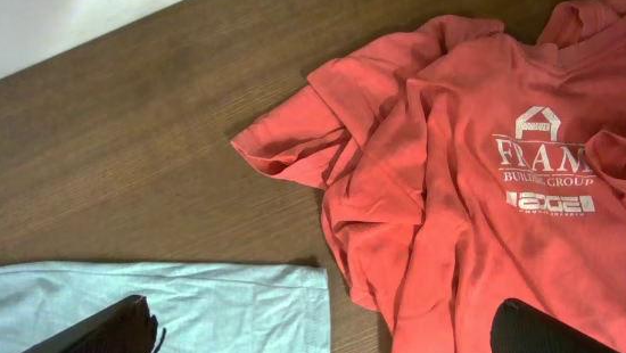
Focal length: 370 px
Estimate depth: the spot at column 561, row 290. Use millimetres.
296 mm
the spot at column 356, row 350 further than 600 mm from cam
no
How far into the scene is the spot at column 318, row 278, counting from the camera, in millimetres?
327 mm
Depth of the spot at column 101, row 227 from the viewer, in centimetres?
34.1 cm
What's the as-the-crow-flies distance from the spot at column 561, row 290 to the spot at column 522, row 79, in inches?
7.1 in
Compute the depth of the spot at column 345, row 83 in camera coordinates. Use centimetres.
33.0 cm
